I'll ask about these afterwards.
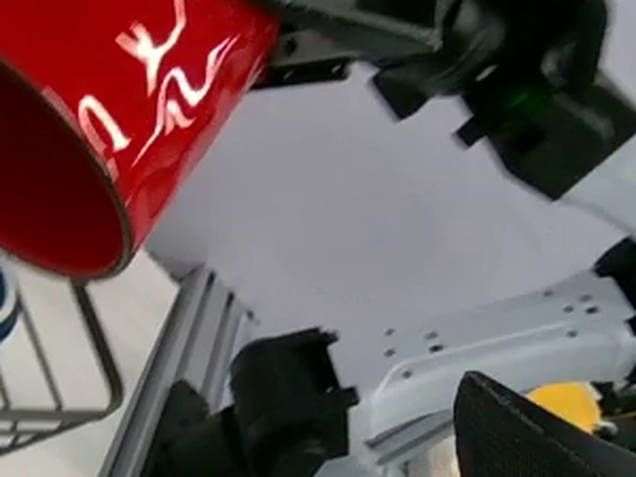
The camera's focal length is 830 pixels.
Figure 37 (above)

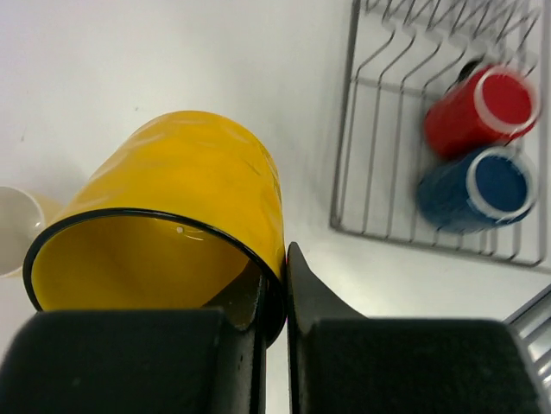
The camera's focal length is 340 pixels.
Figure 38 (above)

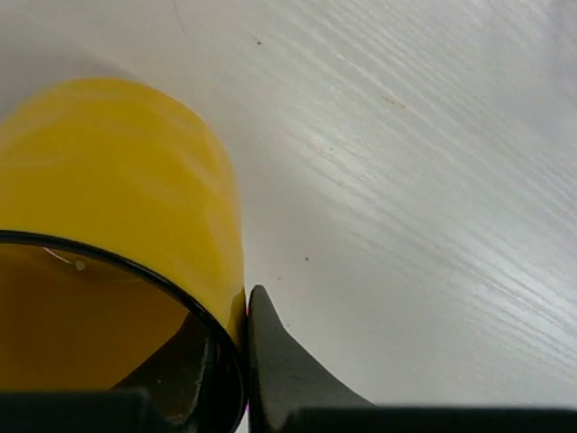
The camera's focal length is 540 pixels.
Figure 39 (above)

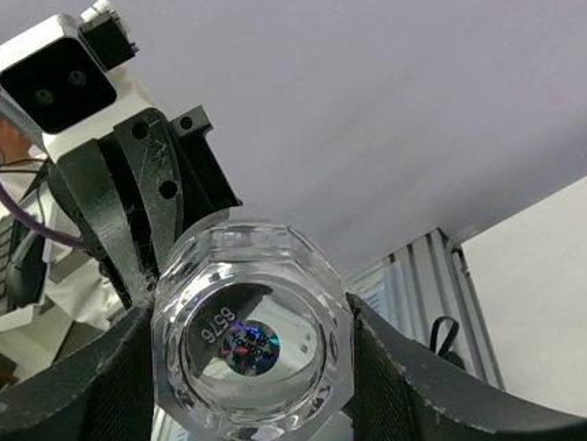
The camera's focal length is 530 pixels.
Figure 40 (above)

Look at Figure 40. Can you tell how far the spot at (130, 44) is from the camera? Approximately 25.0 cm
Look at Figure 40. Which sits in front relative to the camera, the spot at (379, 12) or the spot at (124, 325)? The spot at (124, 325)
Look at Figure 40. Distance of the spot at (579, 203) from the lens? Approximately 60.3 cm
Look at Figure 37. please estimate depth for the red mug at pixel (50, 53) Approximately 15.8 cm
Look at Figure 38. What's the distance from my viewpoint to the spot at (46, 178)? Approximately 38.9 cm
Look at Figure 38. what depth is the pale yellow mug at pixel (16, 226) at Approximately 35.0 cm
